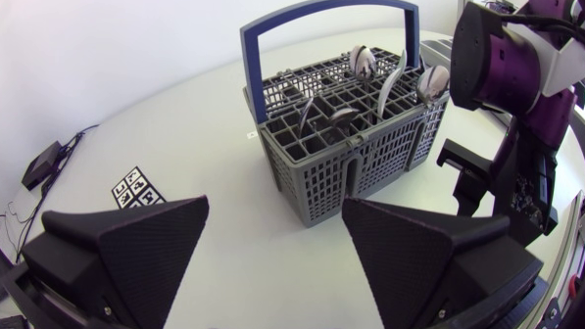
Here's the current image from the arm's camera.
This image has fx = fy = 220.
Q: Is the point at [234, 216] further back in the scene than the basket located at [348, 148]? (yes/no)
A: Yes
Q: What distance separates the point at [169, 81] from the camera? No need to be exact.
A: Roughly 23 inches
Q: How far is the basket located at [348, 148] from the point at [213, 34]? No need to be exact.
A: Roughly 23 inches
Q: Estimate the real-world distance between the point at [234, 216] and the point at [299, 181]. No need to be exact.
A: Roughly 5 inches
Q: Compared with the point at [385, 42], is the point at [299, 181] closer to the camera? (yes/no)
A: Yes
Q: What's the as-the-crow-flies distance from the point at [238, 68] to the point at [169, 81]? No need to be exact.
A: Roughly 9 inches
